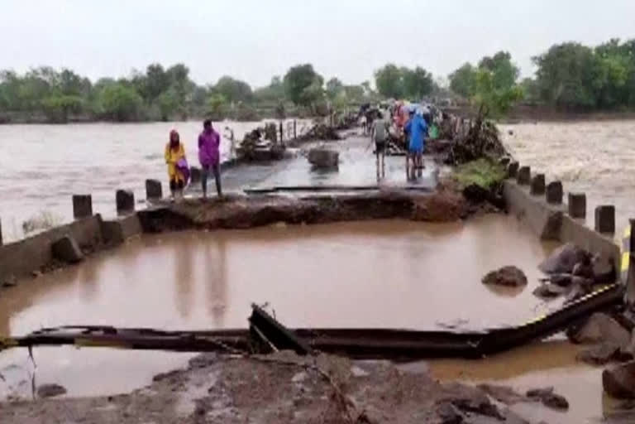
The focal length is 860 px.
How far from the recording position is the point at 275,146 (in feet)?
90.1

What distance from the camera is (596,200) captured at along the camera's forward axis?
23.1 metres

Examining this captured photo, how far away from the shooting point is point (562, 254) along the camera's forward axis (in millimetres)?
11273

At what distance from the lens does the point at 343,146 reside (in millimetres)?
31703

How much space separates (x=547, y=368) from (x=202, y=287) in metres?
5.03

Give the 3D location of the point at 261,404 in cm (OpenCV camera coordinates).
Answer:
(-37, 128, 573)

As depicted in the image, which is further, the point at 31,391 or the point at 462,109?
the point at 462,109

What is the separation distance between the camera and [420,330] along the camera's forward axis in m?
7.93

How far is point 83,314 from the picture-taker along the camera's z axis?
10.2m

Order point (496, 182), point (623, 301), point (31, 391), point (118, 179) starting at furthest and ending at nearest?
point (118, 179)
point (496, 182)
point (623, 301)
point (31, 391)

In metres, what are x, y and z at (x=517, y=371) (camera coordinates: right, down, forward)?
(1.80, 1.43, 7.74)

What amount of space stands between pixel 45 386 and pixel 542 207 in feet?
31.2

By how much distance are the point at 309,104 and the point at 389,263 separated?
159 feet

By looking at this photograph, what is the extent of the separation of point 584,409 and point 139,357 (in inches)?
161

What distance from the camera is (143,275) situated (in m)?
12.2

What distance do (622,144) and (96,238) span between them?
1656 inches

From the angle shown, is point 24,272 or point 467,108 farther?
point 467,108

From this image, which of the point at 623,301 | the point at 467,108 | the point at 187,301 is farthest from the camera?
the point at 467,108

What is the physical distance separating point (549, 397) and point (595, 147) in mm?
43211

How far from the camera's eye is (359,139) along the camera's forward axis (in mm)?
35531

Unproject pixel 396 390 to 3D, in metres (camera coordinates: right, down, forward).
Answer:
(0.56, 1.27, 6.11)

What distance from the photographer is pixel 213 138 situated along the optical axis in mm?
15305

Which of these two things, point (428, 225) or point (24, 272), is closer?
point (24, 272)
